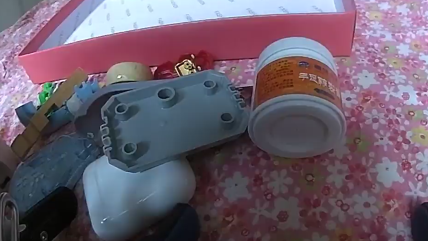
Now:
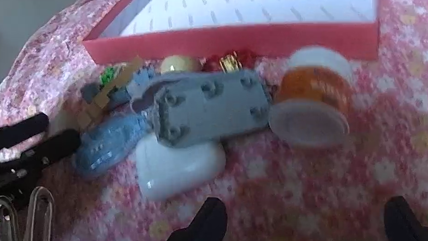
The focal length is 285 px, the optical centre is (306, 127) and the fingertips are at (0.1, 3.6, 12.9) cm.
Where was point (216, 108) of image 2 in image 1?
[178, 117]
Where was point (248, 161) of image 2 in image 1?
[224, 180]
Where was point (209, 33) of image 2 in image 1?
[161, 34]
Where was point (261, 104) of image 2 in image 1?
[233, 109]
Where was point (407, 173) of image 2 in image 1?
[412, 171]
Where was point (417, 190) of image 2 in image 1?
[427, 188]
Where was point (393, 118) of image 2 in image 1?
[383, 114]
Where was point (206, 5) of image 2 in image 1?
[153, 13]
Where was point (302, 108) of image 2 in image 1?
[291, 105]
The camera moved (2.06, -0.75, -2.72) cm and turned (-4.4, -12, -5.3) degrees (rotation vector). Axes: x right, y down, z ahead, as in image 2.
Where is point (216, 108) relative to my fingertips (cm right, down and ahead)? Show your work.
Match in image 1: (178, 117)
Lens distortion: too large to triangulate
Depth by eye: about 15.7 cm
Right of the camera: about -5.2 cm
Down from the camera: about -1.1 cm
Offset = (right, down, depth) - fingertips = (-5.2, -1.1, 15.7) - (0.1, 3.6, 12.9) = (-5.3, -4.7, 2.8) cm
Between the fingers? no
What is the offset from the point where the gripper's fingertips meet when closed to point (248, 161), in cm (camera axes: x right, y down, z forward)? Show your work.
Match in image 1: (224, 180)
Lens distortion: small
With the camera's turn undone = (224, 180) rotated by (4.4, 12, 5.3) degrees = (283, 151)
Shift in x = 283 - 248 = 35 px
Pixels from centre = 283 - 306 = -23 px
Depth = (focal length * move right - pixels from centre * move ahead) / shift = (285 * 2.06 - (-23) * (-2.72)) / 35 = (587.1 - 62.56) / 35 = 524.54 / 35 = 15.0 cm
Right of the camera = (x - centre x) * depth / focal length = (248 - 306) * 15.0 / 285 = -3.1 cm
Down from the camera = (y - centre y) * depth / focal length = (161 - 127) * 15.0 / 285 = 1.8 cm
Offset = (right, down, depth) - fingertips = (-3.1, 1.8, 15.0) - (0.1, 3.6, 12.9) = (-3.2, -1.8, 2.1) cm
Between the fingers? no
